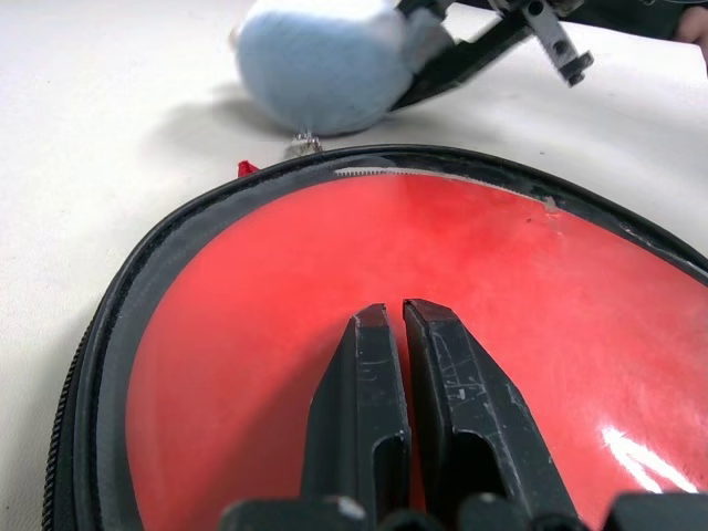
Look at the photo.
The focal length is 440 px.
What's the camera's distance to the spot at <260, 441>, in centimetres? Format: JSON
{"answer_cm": 8.8}
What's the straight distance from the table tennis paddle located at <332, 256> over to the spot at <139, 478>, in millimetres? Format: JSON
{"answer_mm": 71}
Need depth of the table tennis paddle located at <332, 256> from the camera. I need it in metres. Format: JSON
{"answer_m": 0.127}
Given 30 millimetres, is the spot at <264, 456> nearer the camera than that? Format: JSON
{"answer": false}
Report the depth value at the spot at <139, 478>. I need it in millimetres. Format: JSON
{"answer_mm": 82}
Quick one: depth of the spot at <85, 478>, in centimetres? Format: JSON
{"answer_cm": 7.7}
